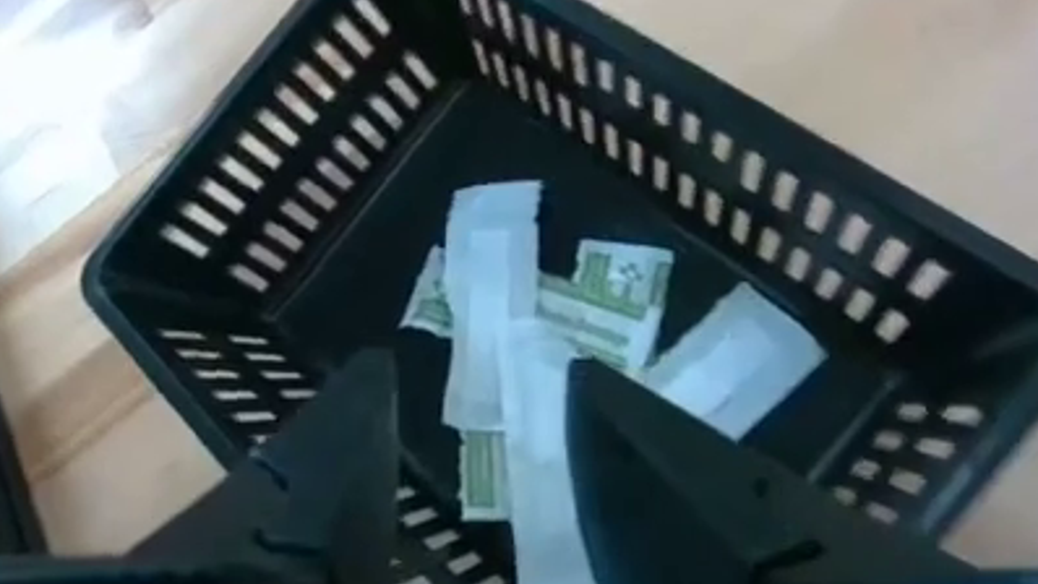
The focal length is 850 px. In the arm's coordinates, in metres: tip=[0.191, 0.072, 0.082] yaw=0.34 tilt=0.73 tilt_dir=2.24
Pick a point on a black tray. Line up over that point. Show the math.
Black tray: at (616, 290)
Where the gripper would land: (570, 455)
Gap right in the picture ≈ 0.013 m
Gap up in the picture ≈ 0.035 m
Picture right, in the arm's axes = (cos(yaw), sin(yaw)) = (cos(0.34), sin(0.34)) = (0.943, 0.333)
Picture up, in the arm's axes = (-sin(yaw), cos(yaw)) = (-0.333, 0.943)
Move = gap right × picture right + gap up × picture up = 0.013 × (0.943, 0.333) + 0.035 × (-0.333, 0.943) = (0.001, 0.037) m
New position = tip + move = (0.191, 0.072) + (0.001, 0.037) = (0.192, 0.109) m
Length of the move = √(0.001² + 0.037²) = 0.037 m
Already lined up (within 0.02 m)? 0.037 ≥ 0.02, so no
